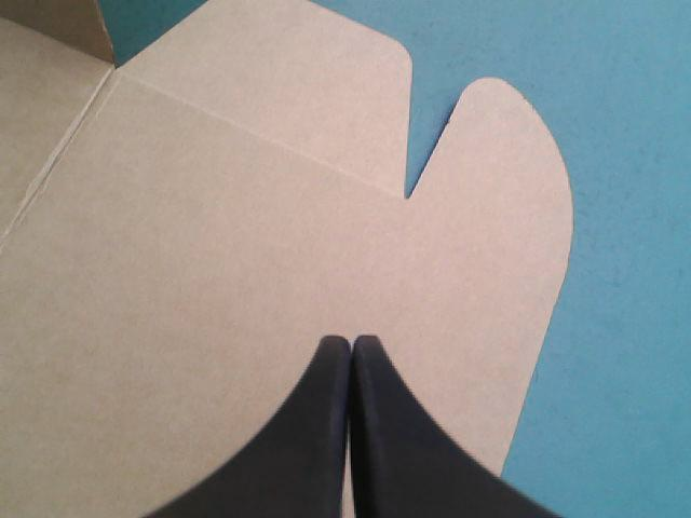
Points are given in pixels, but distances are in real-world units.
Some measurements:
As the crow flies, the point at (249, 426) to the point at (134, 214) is 12.6 cm.
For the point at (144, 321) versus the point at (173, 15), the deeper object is the point at (173, 15).
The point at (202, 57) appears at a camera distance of 31.7 cm.
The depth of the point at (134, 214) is 28.6 cm.
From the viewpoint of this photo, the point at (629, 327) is 30.5 cm away.
